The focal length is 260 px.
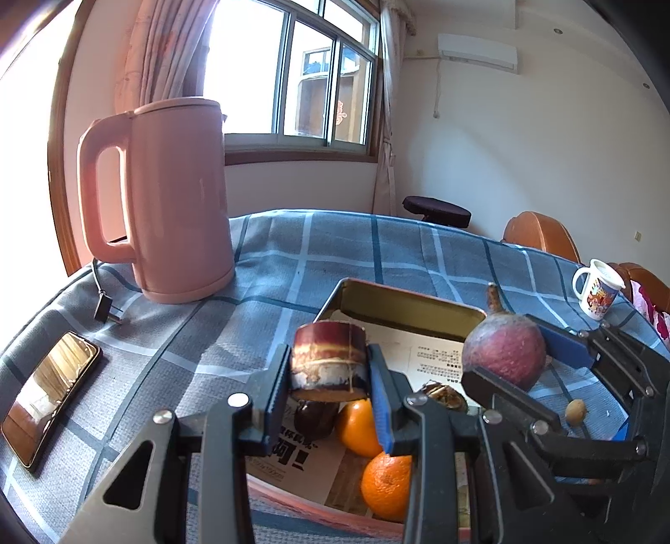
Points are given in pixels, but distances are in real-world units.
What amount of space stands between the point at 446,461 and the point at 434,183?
2.592 meters

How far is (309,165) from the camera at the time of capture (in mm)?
1445

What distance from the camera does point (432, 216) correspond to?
1882 mm

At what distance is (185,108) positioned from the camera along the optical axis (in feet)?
0.579

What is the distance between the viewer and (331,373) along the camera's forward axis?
0.304ft

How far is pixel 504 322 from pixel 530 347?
0.061 feet

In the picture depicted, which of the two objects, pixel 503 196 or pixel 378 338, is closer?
pixel 378 338

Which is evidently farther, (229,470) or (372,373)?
(372,373)

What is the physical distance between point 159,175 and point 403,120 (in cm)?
258.6

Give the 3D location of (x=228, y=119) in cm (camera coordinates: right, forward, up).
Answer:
(-47.2, 96.7, 79.9)

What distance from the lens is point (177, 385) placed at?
16.3 cm

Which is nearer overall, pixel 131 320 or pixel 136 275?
pixel 131 320

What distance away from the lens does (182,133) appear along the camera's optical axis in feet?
0.627

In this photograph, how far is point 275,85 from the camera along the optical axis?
3.494 ft

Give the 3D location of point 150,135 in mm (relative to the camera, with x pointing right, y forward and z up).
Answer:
(-173, 172, 147)

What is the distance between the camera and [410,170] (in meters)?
2.266

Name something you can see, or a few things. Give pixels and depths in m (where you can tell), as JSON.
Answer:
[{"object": "cord plug", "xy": [107, 310]}, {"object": "open metal tin", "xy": [401, 293], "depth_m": 0.234}, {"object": "round table", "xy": [293, 251], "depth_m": 0.357}, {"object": "printed mug", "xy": [597, 291]}, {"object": "phone", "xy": [50, 398]}, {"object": "tall pink kettle", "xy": [167, 201], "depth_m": 0.217}]

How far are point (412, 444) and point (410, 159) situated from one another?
8.661 ft
